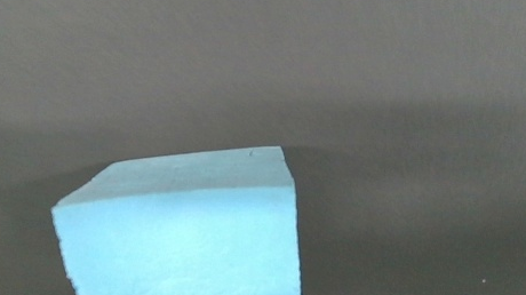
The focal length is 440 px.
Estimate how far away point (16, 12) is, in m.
0.163
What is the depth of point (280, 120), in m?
0.175
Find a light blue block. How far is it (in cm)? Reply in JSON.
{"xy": [180, 244], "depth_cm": 11.6}
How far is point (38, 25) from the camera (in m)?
0.165
